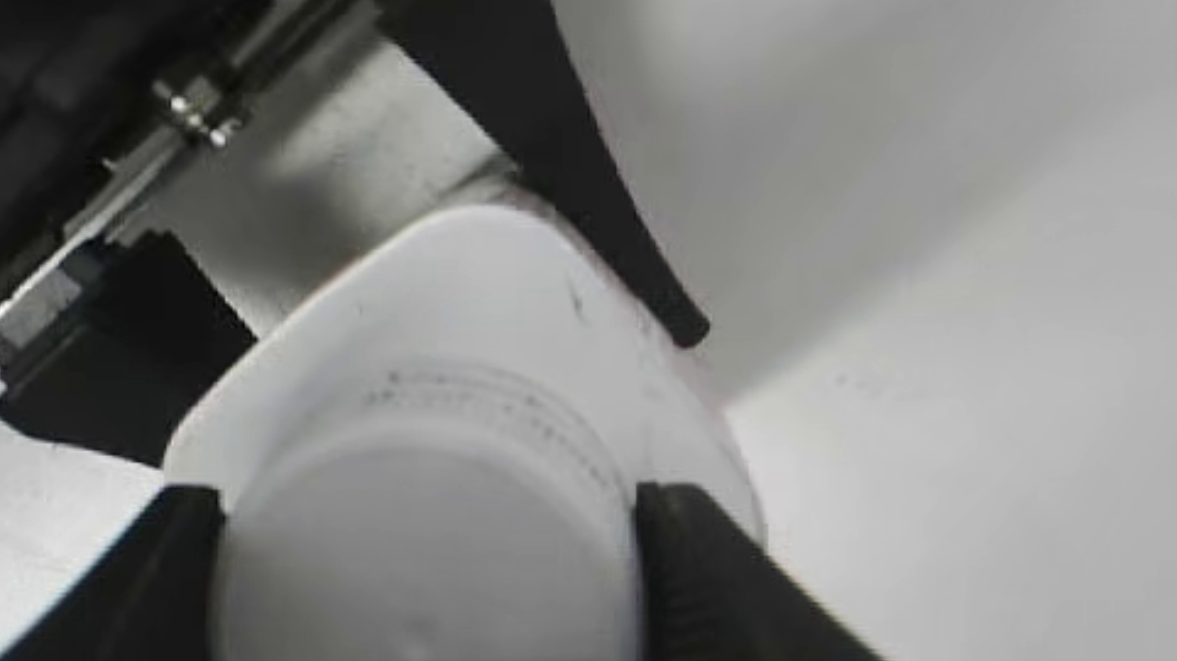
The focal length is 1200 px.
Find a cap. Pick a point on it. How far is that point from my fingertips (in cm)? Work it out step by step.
Where the fingertips would meet: at (431, 573), depth: about 12.1 cm
Cap: at (426, 625), depth: about 9.6 cm
Ahead = object depth - fingertip depth = 9.6 - 12.1 = -2.5 cm
Right of the fingertips: about 0.0 cm
Down from the fingertips: about -0.1 cm
Distance = sqrt(ahead^2 + right^2 + down^2) = sqrt((-2.5)^2 + 0.0^2 + (-0.1)^2) = 2.5 cm
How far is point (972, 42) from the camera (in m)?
0.202
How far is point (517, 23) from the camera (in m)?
0.150
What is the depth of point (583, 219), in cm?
16.4
